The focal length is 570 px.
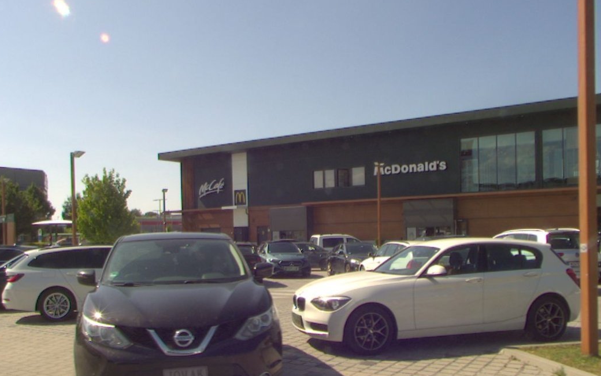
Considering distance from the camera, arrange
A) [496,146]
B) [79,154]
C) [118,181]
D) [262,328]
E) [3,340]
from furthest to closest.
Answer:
[496,146]
[118,181]
[79,154]
[3,340]
[262,328]

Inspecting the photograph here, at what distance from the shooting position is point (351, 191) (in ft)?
147

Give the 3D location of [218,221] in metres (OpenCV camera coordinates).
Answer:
(-7.55, 2.94, 51.67)

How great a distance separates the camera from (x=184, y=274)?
7487 millimetres

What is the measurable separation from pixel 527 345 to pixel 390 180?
35697 mm

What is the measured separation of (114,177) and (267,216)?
66.8 feet

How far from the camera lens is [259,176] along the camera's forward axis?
49.5 metres

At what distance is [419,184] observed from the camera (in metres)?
42.0

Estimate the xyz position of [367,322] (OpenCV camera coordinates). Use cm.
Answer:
(87, 169, 733)

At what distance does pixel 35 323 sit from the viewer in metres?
10.5

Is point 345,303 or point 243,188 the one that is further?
point 243,188

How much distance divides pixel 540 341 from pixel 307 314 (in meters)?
3.30

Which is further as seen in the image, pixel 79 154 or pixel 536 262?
pixel 79 154

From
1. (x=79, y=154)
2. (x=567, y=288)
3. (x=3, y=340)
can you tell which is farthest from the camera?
(x=79, y=154)

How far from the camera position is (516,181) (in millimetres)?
38704

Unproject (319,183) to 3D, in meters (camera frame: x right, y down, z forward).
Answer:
(1.51, -0.34, 46.74)

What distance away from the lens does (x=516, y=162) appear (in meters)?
38.8

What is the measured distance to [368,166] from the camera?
4416 cm

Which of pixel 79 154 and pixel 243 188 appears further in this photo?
pixel 243 188

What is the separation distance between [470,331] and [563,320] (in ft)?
4.79

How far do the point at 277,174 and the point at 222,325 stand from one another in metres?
44.0

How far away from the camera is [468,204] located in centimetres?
4013

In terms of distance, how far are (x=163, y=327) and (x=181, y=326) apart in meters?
0.14
